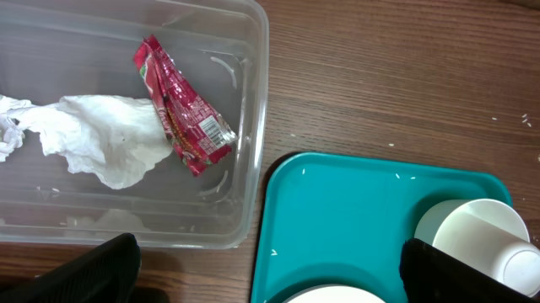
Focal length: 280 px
sideways move to the cup located at column 473, row 228 = right by 212 millimetres
the cup located at column 473, row 228 forward offset from the jaw tips along the gripper's pointing direction = 149 millimetres
